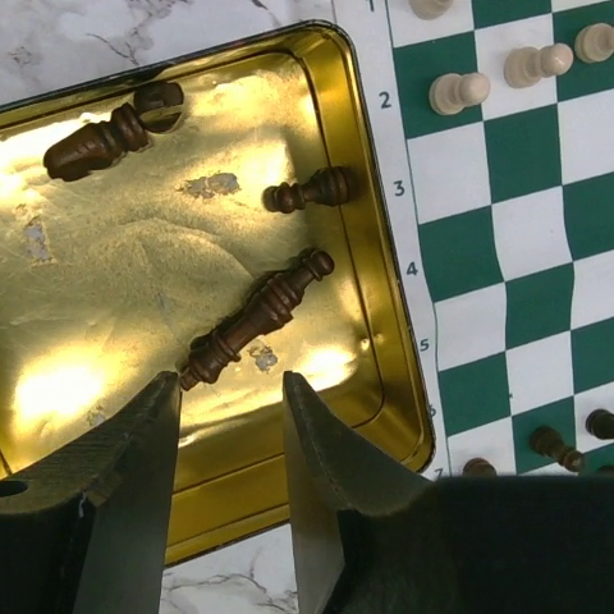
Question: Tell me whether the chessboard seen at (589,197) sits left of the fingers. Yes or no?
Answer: No

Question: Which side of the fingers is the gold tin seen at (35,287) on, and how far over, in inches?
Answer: Close to 3.2 in to the left.

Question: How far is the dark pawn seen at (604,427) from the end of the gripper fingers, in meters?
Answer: I estimate 0.239 m.

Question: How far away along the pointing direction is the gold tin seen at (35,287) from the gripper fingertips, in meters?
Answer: 0.069 m along the approach axis.

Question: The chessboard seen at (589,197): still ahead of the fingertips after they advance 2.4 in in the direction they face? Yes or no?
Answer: Yes

